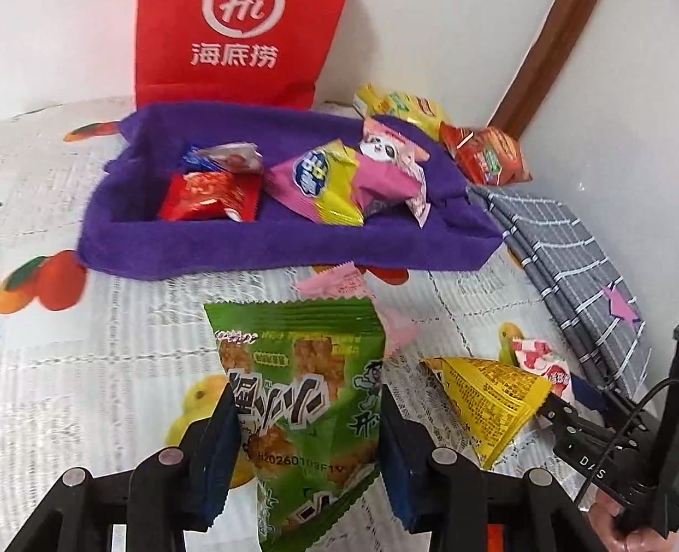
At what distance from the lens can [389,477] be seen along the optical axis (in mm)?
80

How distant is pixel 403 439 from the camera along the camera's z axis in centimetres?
8.1

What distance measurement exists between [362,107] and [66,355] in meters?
0.501

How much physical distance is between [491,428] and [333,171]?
206 millimetres

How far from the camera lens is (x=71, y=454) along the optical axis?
0.362 ft

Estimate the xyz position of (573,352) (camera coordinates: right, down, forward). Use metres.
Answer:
(0.255, 0.074, 0.291)

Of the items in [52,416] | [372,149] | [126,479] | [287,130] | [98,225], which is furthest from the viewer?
[287,130]

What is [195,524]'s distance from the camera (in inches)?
2.16

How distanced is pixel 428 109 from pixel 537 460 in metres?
0.513

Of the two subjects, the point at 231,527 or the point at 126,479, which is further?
the point at 231,527

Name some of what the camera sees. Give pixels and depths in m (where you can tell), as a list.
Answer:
- pink packet (339, 280): 0.227 m
- red paper bag (246, 10)
- green snack packet (301, 359): 0.086 m
- purple towel tray (257, 250): 0.212 m
- fruit-print tablecloth (39, 392): 0.122 m

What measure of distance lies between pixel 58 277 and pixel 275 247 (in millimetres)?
156

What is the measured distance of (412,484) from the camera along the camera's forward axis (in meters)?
0.066

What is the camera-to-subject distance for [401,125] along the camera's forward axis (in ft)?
1.334

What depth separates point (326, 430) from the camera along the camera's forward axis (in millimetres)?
83

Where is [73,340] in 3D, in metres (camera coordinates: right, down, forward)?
(-0.156, 0.035, 0.150)

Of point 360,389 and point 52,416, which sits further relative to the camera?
point 52,416

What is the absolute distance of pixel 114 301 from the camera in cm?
17.6
